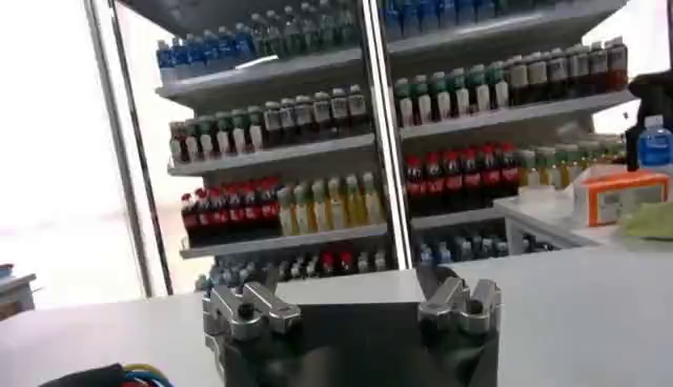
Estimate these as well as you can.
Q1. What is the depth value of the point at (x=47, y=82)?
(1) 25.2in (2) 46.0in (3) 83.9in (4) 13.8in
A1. 3

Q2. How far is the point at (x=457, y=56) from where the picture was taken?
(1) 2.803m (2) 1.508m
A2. 2

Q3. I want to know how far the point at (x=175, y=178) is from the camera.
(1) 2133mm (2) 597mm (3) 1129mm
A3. 1

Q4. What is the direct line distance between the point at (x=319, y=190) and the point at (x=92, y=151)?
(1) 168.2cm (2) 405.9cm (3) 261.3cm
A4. 1

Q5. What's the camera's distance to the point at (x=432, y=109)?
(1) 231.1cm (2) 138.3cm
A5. 2

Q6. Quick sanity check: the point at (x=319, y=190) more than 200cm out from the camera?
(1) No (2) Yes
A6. 1

